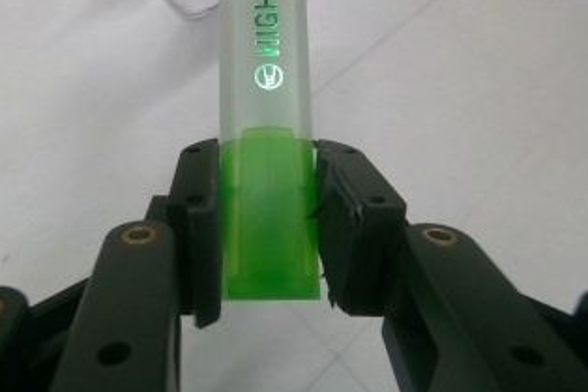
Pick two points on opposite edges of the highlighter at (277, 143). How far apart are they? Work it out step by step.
True size: about 2.2 cm
Edges: (220, 145), (311, 143)
Apparent size = sqrt((311 - 220)^2 + (145 - 143)^2) = 91 px
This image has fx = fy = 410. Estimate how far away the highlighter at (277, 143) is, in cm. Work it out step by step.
Distance from the camera = focal length * true size / apparent size = 410 * 2.2 / 91 = 9.9 cm
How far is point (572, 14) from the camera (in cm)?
23.2
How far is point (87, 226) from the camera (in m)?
0.173
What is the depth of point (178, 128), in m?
0.191
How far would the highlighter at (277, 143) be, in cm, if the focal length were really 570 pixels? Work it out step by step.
Distance from the camera = focal length * true size / apparent size = 570 * 2.2 / 91 = 13.8 cm
